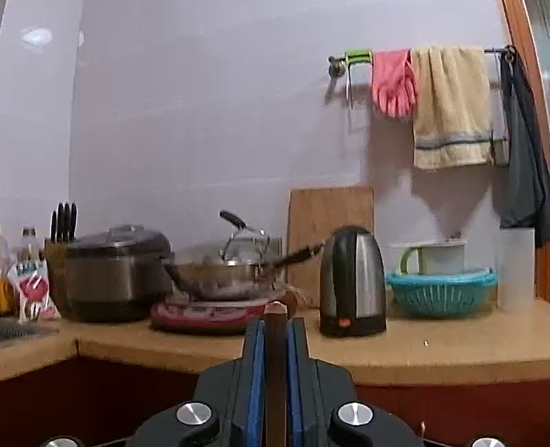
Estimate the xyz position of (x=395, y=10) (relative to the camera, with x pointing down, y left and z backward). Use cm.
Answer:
(-69.5, -39.1, -123.5)

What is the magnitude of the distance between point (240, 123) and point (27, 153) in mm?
826

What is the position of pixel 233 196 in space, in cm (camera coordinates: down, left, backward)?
(-8.9, 13.5, -139.6)

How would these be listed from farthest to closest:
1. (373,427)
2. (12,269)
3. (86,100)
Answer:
(86,100) > (12,269) > (373,427)

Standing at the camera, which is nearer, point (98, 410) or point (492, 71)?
point (98, 410)

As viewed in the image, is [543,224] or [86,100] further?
[86,100]

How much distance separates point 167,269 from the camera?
1039mm

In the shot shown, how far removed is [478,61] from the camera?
107.8 centimetres

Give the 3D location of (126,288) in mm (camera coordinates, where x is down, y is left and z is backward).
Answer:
(166, 379, -1039)

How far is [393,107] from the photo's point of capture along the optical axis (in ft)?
3.66

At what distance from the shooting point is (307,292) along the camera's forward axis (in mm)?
1223

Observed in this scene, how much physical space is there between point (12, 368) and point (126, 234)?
510mm

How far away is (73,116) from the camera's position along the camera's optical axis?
1643 mm

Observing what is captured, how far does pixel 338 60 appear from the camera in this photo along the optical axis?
4.015 ft

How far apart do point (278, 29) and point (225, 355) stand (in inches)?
42.78

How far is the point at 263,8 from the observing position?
4.527ft

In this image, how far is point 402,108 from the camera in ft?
3.66

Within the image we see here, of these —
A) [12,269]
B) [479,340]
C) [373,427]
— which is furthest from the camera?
[12,269]

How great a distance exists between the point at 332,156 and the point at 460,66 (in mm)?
478

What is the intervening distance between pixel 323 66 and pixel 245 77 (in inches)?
10.59

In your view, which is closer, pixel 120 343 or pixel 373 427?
pixel 373 427

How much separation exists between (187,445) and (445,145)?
1150mm

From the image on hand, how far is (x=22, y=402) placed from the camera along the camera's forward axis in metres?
0.71
